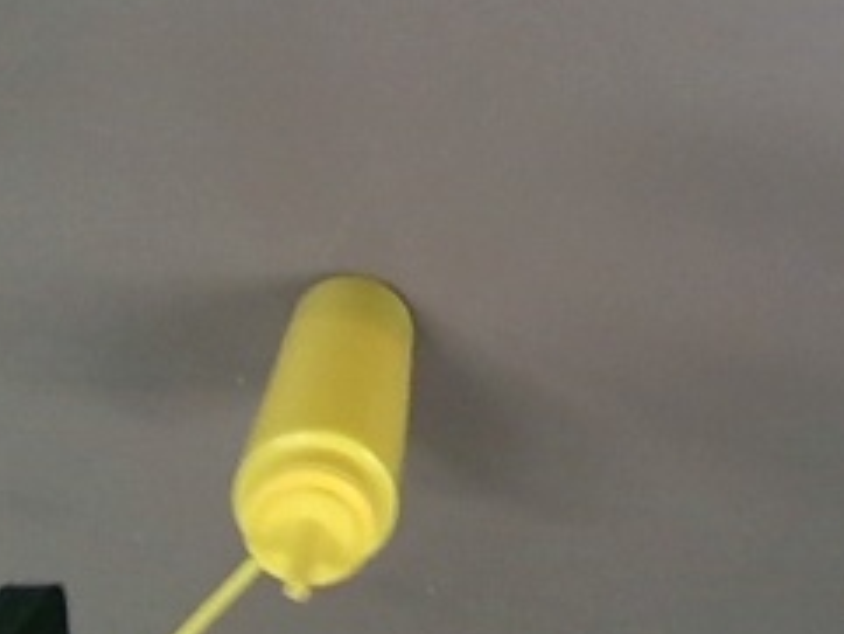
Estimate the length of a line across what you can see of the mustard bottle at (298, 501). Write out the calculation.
True size ≈ 5.0 cm
Edges: (235, 473), (388, 542)
Apparent size = √((388 − 235)² + (542 − 473)²) = 168 px
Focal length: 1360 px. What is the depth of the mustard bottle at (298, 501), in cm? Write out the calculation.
Depth = focal length × true size / apparent size = 1360 × 5.0 / 168 = 40.5 cm
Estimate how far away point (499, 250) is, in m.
0.527
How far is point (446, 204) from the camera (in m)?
0.521
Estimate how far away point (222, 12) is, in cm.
49.9
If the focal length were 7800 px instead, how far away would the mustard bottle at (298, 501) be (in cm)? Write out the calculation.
Depth = focal length × true size / apparent size = 7800 × 5.0 / 168 = 232.1 cm
